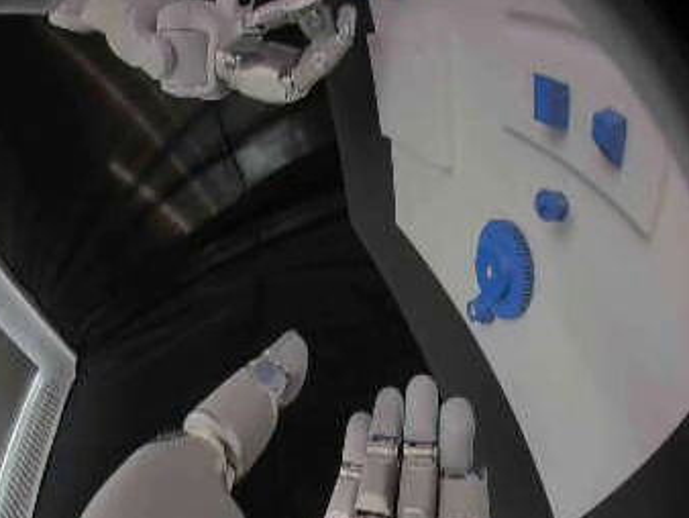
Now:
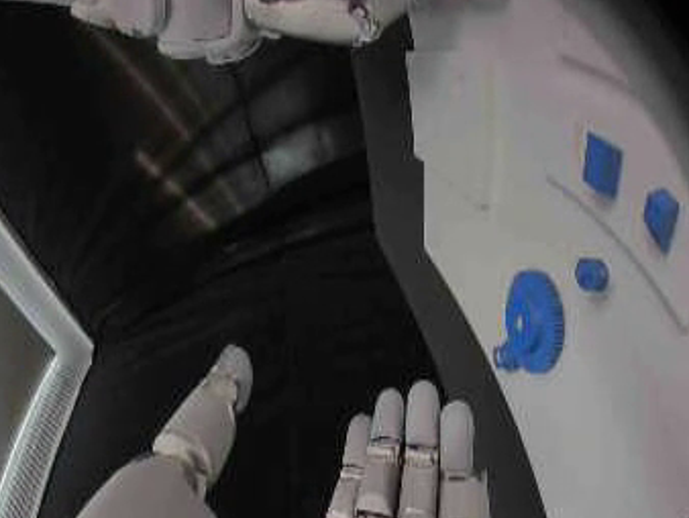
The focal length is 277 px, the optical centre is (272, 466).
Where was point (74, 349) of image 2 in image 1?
[57, 363]
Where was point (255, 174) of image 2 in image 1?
[229, 173]
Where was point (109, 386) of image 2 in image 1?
[93, 397]
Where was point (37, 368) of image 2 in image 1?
[21, 384]
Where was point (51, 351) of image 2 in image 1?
[35, 367]
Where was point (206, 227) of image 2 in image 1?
[182, 230]
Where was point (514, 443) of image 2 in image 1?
[496, 397]
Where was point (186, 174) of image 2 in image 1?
[161, 179]
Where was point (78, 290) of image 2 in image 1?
[58, 304]
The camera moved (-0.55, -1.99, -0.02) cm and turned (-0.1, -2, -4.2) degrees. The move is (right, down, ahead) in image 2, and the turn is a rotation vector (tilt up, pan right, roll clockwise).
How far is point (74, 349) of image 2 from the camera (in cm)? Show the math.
Same point in image 1: (57, 363)
Lens distortion: too large to triangulate
Depth by eye ~ 143.9 cm
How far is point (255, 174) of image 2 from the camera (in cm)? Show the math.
Same point in image 1: (229, 173)
Lens distortion: too large to triangulate
Depth by eye ~ 90.5 cm
